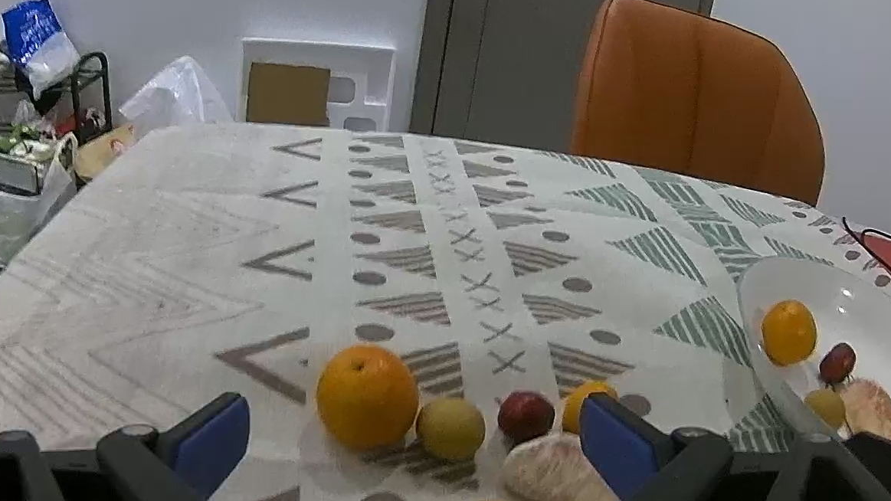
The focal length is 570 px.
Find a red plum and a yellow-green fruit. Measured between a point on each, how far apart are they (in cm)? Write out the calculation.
Red plum: pixel (525, 416), depth ≈ 23.0 cm
Yellow-green fruit: pixel (450, 428), depth ≈ 21.9 cm
Offset in the image plane ≈ 3.2 cm
Depth offset = 23.0 - 21.9 = 1.1 cm
Distance = sqrt(offset in the image plane^2 + depth offset^2) = sqrt(3.2^2 + 1.1^2) = 3.4 cm
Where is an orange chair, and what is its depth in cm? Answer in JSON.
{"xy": [691, 106], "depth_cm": 76.7}
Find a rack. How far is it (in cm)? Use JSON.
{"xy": [17, 112], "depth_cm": 143.8}
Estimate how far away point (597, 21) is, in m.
0.69
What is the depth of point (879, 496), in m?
0.06
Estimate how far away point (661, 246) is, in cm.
39.6
